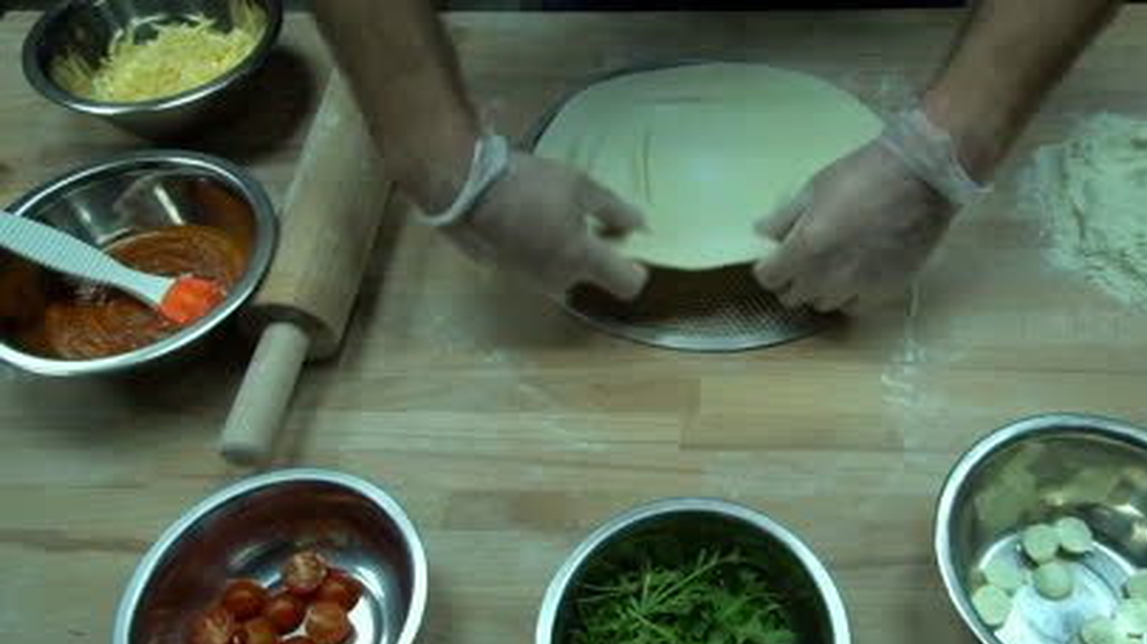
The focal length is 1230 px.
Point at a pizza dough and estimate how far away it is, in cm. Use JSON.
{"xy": [707, 151], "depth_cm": 99.1}
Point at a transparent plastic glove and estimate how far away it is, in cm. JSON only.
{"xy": [865, 221], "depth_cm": 88.7}
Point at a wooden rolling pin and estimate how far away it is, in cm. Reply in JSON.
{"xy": [309, 269], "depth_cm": 92.8}
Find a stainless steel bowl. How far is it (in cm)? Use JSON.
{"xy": [1128, 540], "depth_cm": 86.3}
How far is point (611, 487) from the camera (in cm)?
89.5
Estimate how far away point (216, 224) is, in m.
1.02
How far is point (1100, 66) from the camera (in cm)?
111.8
